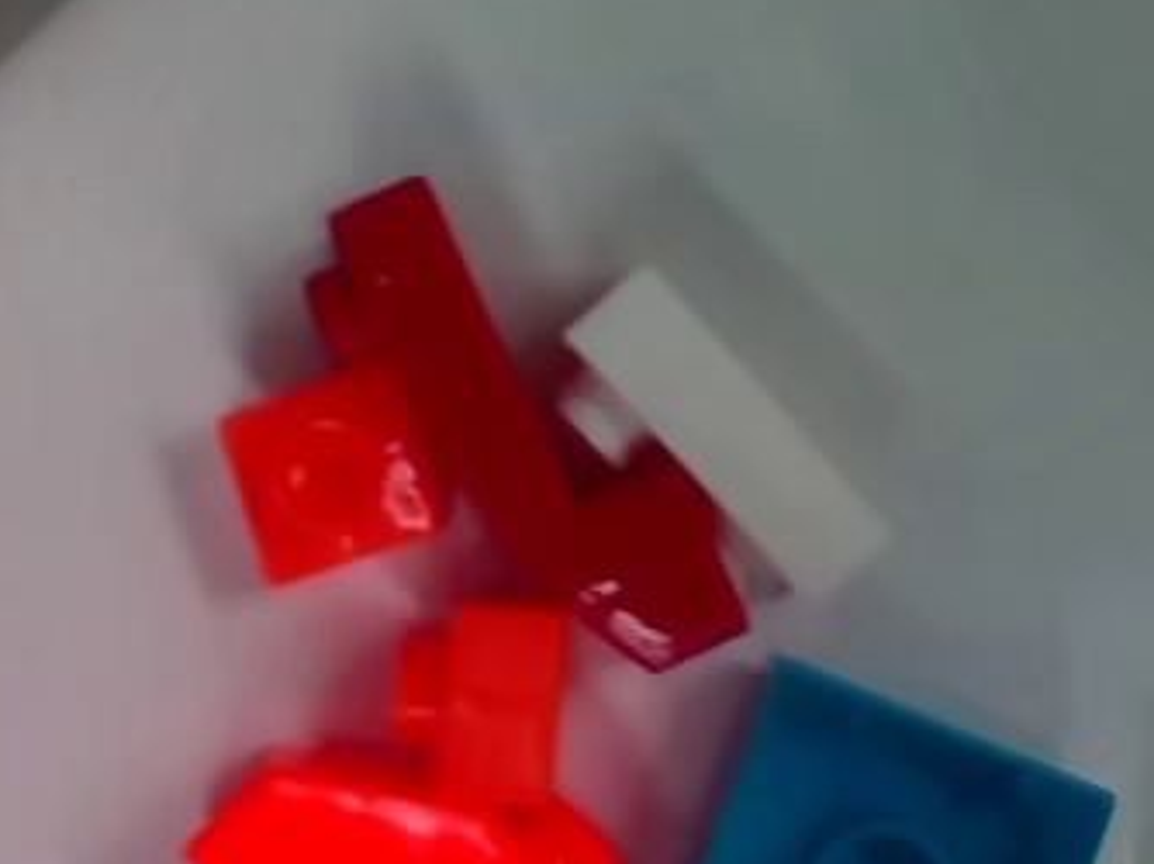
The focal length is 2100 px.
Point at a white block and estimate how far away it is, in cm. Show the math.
Pixel: (644, 343)
Edges: (607, 301), (854, 571)
Apparent size = sqrt((854 - 607)^2 + (571 - 301)^2) = 366 px
Actual size ≈ 3.1 cm
Distance from the camera = focal length * actual size / apparent size = 2100 * 3.1 / 366 = 17.8 cm
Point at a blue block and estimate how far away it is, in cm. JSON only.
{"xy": [882, 827], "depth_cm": 18.2}
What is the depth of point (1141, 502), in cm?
19.6
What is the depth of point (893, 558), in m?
0.19
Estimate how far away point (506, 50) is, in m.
0.20
